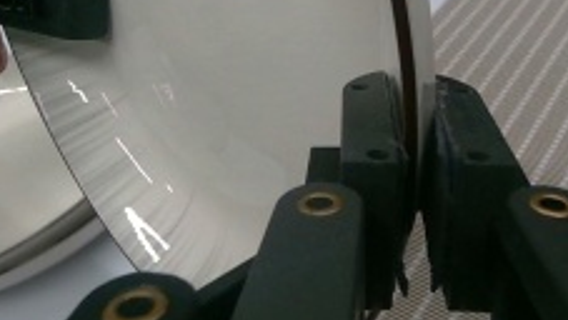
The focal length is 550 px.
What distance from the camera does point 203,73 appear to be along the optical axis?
0.174 meters

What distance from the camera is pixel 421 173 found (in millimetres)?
89

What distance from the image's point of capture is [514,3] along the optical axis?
33.4cm

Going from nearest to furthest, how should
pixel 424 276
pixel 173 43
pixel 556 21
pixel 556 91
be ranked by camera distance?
1. pixel 173 43
2. pixel 424 276
3. pixel 556 91
4. pixel 556 21

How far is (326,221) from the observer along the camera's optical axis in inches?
2.66

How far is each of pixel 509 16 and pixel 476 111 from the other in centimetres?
27.5

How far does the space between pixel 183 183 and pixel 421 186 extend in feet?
0.372

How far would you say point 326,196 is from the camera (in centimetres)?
7.2

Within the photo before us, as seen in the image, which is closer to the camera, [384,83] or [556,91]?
[384,83]

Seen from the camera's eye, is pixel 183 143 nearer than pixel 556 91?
Yes

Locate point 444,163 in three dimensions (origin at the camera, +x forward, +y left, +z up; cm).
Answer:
(7.9, -2.4, -0.1)

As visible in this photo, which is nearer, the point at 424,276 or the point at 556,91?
the point at 424,276

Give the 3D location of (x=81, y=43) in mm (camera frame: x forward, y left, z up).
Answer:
(198, 70, 41)

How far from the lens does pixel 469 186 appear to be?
73mm

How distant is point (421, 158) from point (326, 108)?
5.1 centimetres

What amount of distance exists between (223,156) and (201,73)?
0.027 m

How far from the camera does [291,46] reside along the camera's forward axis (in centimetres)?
13.9

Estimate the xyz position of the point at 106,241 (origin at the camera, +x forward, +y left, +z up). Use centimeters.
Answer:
(28.6, 8.5, -3.9)

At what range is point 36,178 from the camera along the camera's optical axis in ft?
1.062

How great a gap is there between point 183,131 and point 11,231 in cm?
16.0

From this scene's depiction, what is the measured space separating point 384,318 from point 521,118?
126mm

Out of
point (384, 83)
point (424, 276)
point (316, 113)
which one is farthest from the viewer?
point (424, 276)

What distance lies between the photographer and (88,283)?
27.1cm
